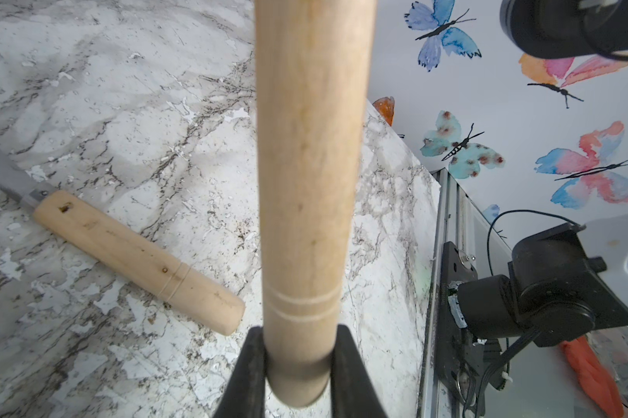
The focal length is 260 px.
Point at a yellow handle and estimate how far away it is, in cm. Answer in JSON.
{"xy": [64, 214], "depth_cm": 14.0}
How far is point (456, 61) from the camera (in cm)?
45.4
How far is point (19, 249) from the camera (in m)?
0.138
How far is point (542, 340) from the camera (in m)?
0.251
